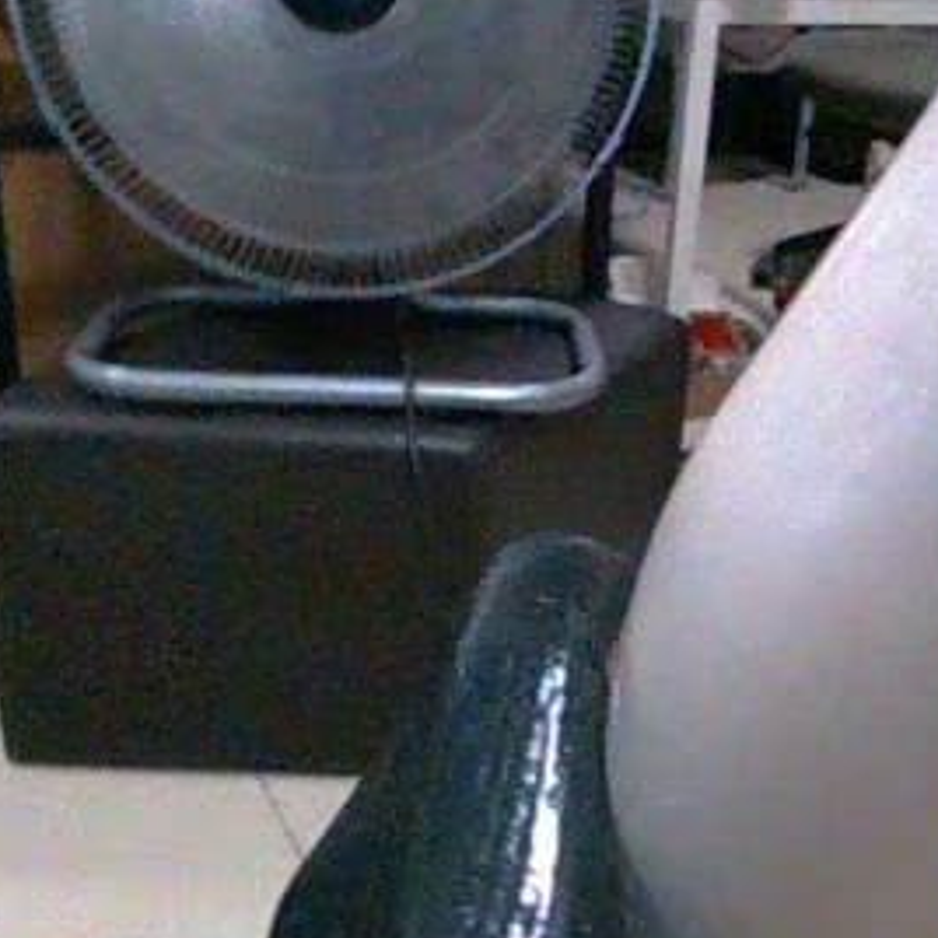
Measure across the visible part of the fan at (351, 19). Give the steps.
Real size ≈ 41.4 cm
Edges: (13, 12), (654, 27)
Size in pixels = √((654 − 13)² + (27 − 12)²) = 641 px
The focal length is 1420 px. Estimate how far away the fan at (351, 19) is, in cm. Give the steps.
Depth = focal length × real size / size in pixels = 1420 × 41.4 / 641 = 91.7 cm
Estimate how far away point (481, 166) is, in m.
0.954
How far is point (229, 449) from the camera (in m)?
0.936
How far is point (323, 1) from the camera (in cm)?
90.1
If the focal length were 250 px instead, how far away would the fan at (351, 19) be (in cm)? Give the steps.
Depth = focal length × real size / size in pixels = 250 × 41.4 / 641 = 16.1 cm
